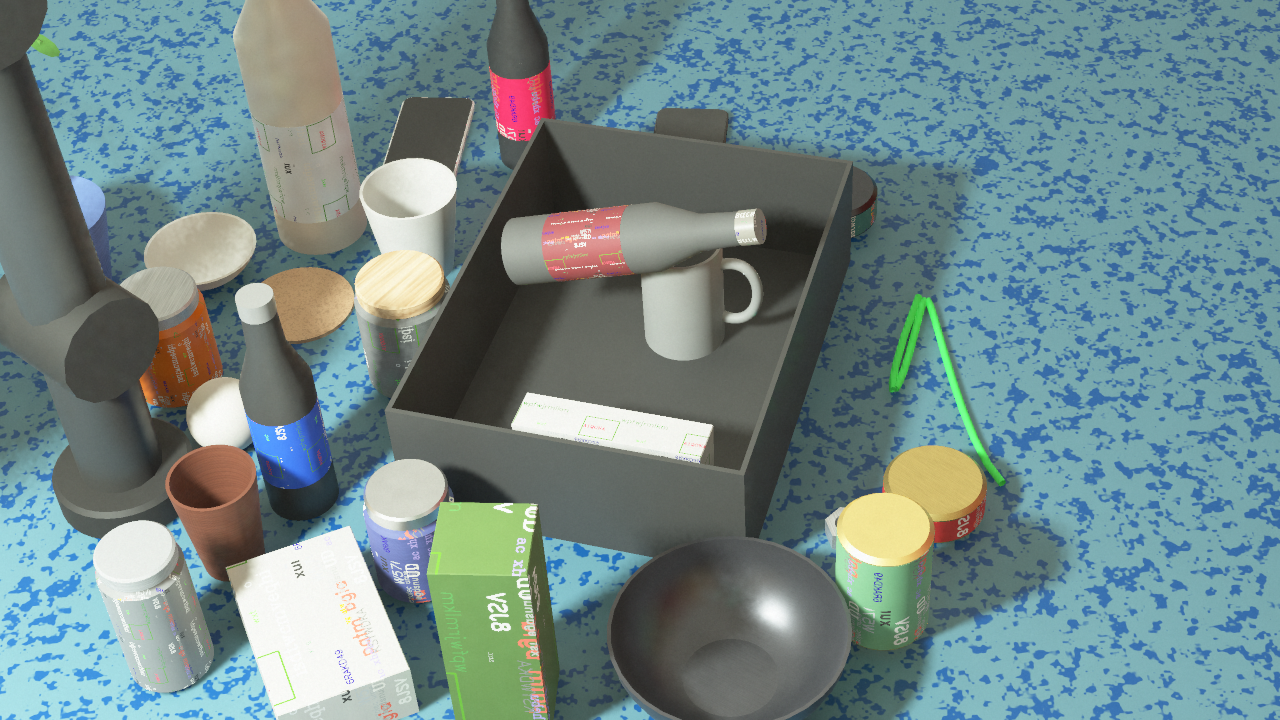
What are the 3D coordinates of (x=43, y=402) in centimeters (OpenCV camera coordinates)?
(-54.3, 3.9, 180.9)

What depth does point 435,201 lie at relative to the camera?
1.904 meters

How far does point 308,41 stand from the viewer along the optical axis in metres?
1.783

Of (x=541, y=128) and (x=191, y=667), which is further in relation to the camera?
(x=541, y=128)

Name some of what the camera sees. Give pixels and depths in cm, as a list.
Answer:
- coaster [311, 302]: 188.2 cm
- mug [693, 305]: 175.5 cm

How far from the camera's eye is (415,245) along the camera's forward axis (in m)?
1.849

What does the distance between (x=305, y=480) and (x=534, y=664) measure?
12.44 inches

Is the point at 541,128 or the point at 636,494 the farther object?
the point at 541,128

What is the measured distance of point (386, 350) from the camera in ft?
5.697

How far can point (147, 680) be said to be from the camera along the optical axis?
154.9 centimetres

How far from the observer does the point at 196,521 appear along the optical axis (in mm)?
1579

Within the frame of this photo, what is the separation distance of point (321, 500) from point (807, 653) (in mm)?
438

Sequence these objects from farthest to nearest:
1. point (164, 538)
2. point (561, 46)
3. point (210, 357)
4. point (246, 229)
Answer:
point (561, 46) > point (246, 229) > point (210, 357) > point (164, 538)

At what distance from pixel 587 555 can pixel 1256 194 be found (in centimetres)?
77.4

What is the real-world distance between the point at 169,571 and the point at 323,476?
0.696ft

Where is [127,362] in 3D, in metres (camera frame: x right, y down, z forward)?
(-0.408, 0.002, 1.581)

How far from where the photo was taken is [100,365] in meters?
1.559

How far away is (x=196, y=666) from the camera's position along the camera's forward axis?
1555 millimetres
